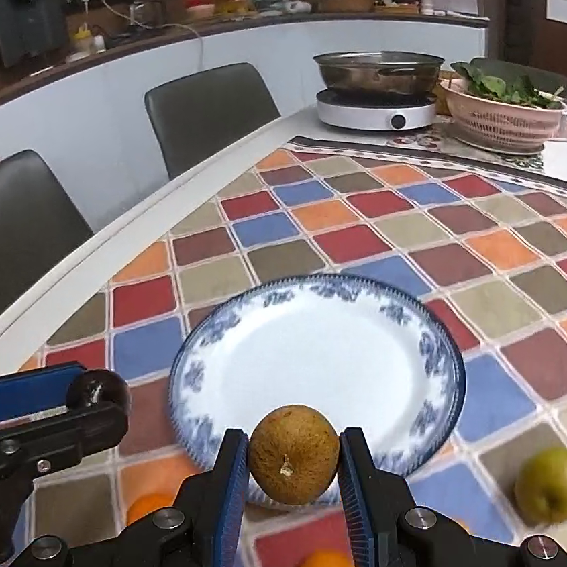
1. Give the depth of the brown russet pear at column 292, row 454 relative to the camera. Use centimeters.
10.5
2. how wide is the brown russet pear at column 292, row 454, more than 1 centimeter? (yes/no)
yes
